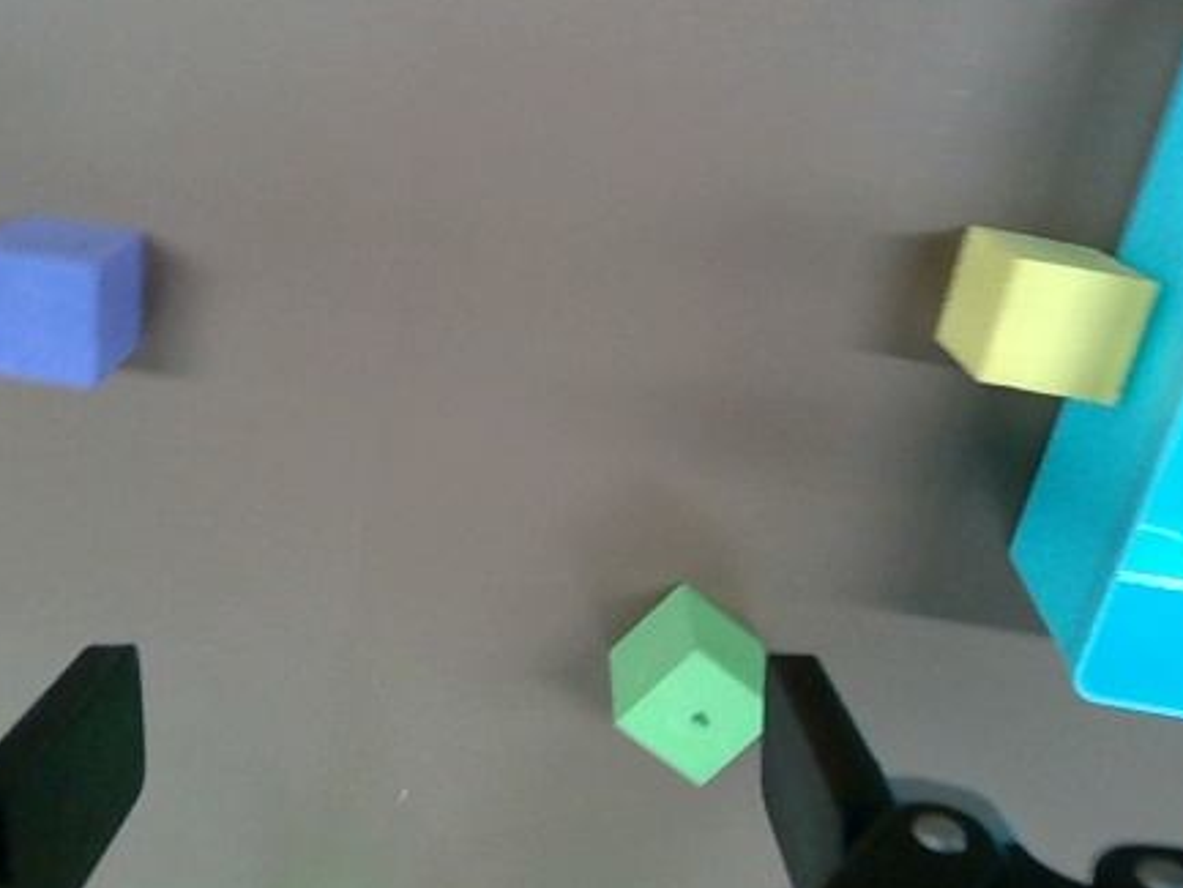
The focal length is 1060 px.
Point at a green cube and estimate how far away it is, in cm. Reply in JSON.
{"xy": [689, 678], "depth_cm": 52.4}
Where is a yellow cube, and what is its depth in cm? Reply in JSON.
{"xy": [1047, 315], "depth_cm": 46.2}
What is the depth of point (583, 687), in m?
0.598
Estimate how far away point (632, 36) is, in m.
0.489
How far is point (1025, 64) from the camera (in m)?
0.489
